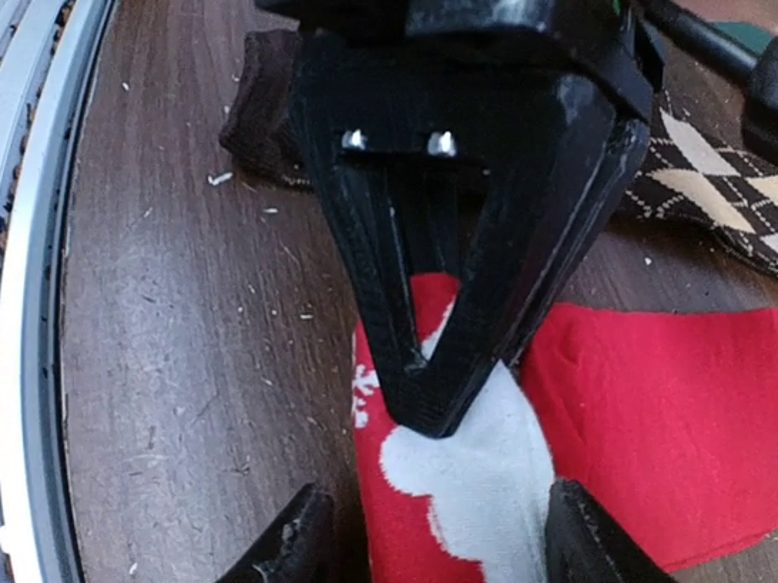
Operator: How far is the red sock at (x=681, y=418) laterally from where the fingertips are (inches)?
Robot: right by 3.1 inches
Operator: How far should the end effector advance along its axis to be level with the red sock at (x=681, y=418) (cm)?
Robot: about 3.9 centimeters
